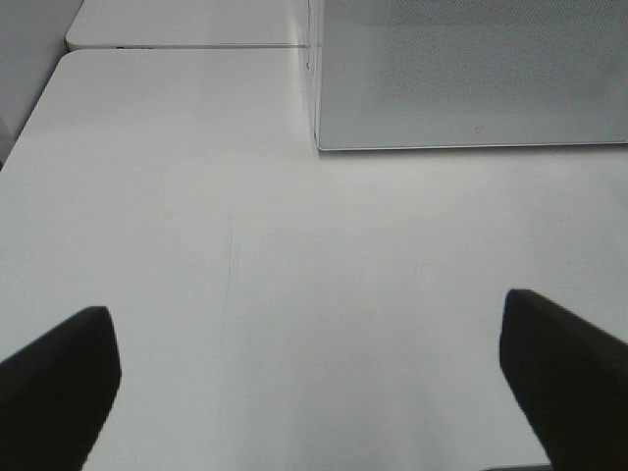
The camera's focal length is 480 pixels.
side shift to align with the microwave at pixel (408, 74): 3.9 inches to the right
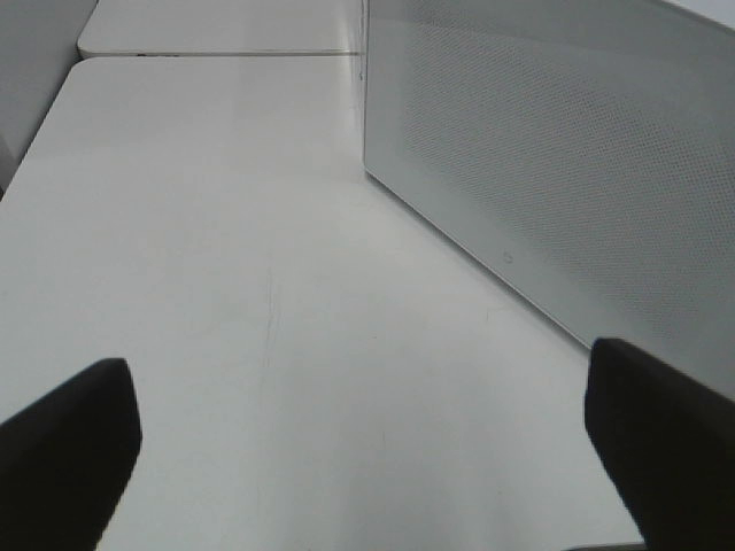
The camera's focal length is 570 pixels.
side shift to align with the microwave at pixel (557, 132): 4.8 inches to the right
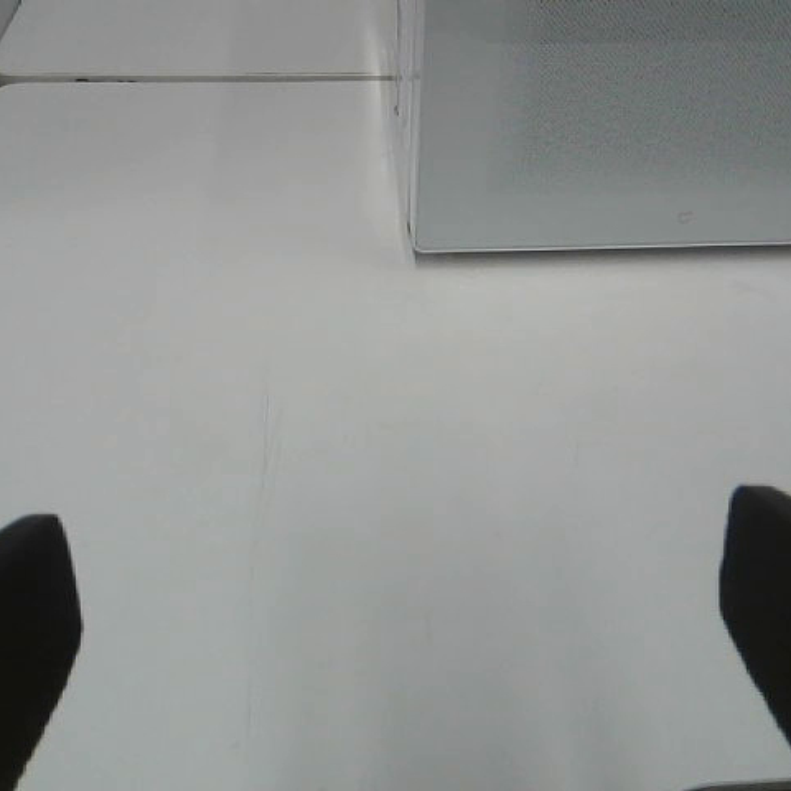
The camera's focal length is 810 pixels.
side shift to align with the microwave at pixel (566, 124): 4.0 inches to the right
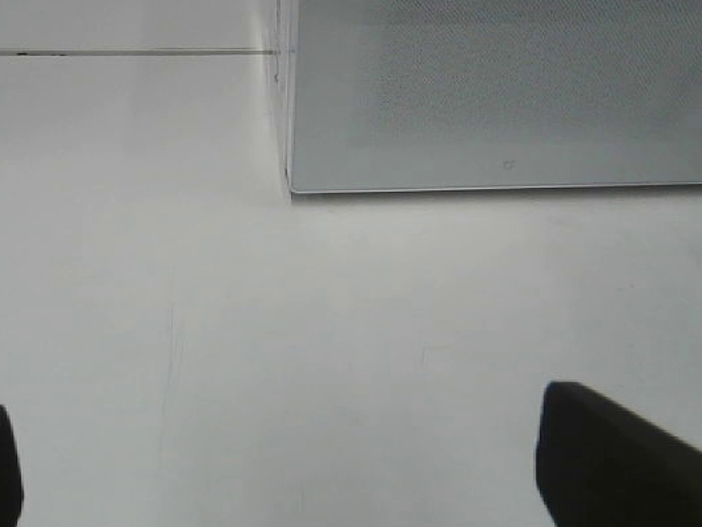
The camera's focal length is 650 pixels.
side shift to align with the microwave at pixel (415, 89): 4.0 inches to the right
